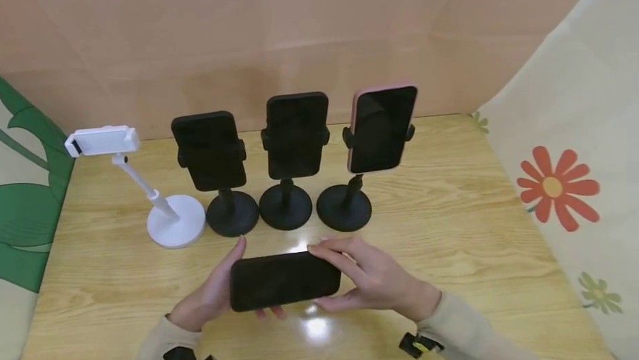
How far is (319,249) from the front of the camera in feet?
1.36

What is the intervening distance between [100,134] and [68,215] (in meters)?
0.45

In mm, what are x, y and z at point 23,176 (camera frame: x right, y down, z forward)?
(-573, -3, 540)

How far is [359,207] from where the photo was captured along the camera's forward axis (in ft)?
2.35

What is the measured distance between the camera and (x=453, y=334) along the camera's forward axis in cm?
41.7

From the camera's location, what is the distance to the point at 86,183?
0.68 metres

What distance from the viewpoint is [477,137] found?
0.88 metres

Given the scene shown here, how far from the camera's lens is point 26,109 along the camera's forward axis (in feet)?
1.82

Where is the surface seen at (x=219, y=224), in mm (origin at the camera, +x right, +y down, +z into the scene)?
(-212, 106, 675)

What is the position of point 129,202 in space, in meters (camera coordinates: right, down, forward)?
(-0.426, 0.059, 0.676)

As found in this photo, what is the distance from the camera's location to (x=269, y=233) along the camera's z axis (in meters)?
0.68

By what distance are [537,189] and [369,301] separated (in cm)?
50.8

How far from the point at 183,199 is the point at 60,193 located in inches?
11.83

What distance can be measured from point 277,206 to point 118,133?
400mm

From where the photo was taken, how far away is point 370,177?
0.79m

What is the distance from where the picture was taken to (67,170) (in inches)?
26.78
